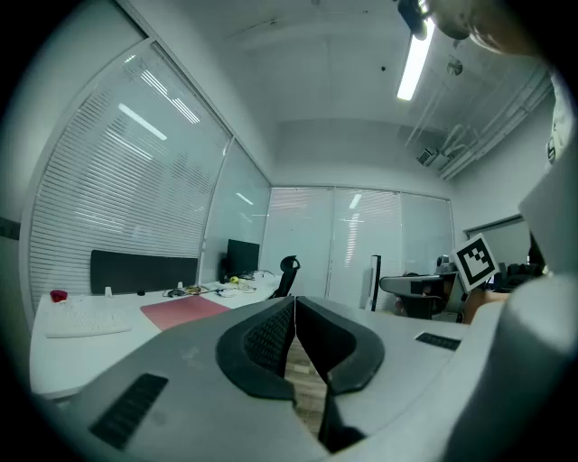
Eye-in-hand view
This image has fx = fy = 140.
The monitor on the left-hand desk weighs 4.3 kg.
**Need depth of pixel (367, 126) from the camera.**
Roughly 2.15 meters from the viewpoint.

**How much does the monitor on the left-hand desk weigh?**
The monitor on the left-hand desk weighs 4.3 kg.

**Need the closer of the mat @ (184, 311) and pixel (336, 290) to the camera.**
Pretty sure it's the mat @ (184, 311).

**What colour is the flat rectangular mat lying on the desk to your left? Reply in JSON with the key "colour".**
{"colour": "pink"}

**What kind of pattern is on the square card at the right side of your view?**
It has a blocky black-and-white pattern, like a fiducial marker.

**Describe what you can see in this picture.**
A wide-angle view of an office shows a gripper's dark jaws in front, a white desk with a monitor and keyboard to the left, glass partitions with blinds, and a black-and-white marker to the right.

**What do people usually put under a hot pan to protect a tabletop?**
A trivet

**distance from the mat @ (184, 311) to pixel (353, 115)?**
~3.54 meters

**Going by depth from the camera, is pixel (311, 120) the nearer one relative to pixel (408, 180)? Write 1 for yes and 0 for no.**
0

